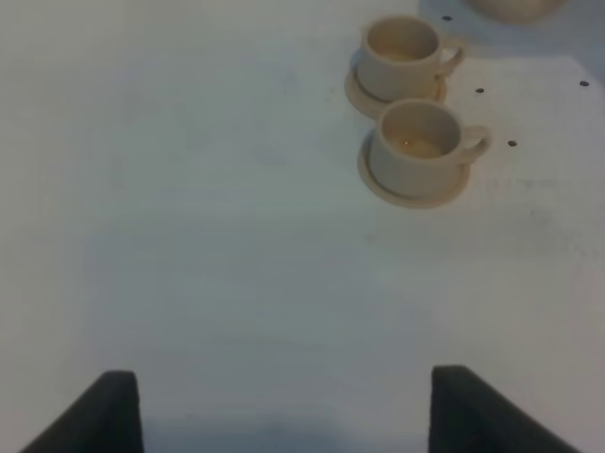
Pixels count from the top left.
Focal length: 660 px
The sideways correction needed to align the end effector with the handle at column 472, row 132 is 12.7 centimeters to the right.
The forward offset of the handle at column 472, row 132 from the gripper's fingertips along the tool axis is 29.3 centimeters.
